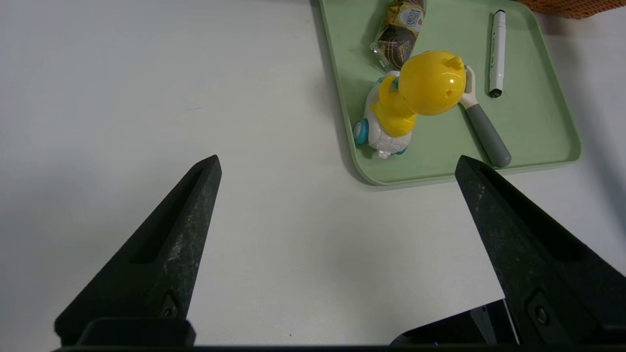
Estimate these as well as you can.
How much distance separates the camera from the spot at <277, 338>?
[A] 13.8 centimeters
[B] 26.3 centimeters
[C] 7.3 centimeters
B

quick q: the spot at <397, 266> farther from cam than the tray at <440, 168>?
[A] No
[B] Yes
A

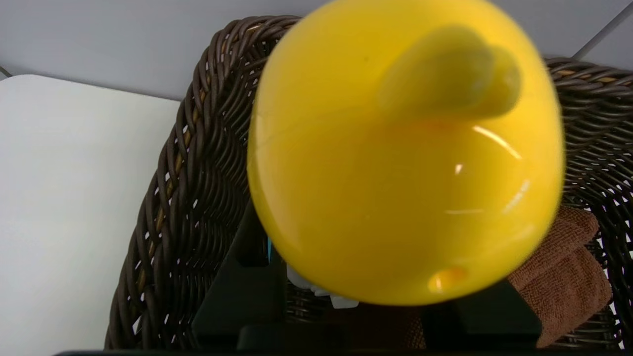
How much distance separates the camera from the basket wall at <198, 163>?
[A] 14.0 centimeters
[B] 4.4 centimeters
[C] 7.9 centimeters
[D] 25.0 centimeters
A

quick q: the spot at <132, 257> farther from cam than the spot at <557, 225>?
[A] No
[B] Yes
A

